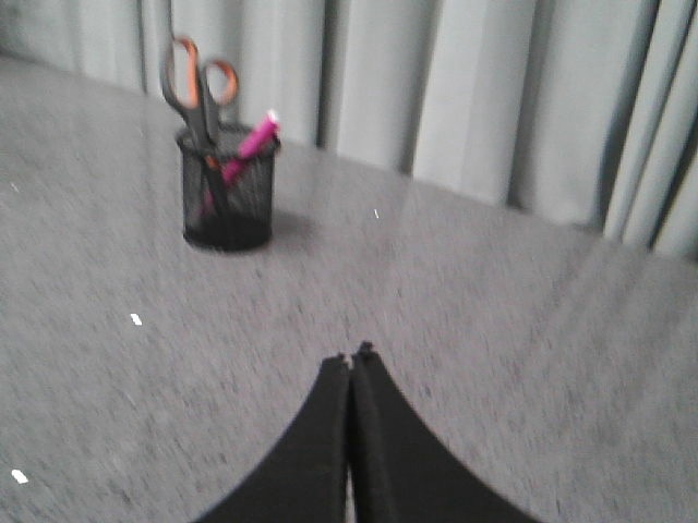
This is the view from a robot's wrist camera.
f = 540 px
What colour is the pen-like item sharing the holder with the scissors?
Bright pink
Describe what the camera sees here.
A mesh holder with scissors and a bright stick-like item in it stands on a grey speckled surface. Pale vertical folds or panels run along the back. The dark tips of a gripper point into the view from the bottom edge.
Quick one: depth of the scissors seen at (193,84)? (Unit: m) Just the number.
0.463
How far does the surface at (323,421) lie from the point of view of this shot? (Unit: m) Just the number.
0.085
Distance of the surface at (37,264) from the lens? (Unit: m) Just the number.
0.421
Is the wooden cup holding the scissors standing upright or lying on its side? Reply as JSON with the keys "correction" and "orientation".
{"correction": "the cup is not wooden; it is black mesh", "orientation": "upright"}
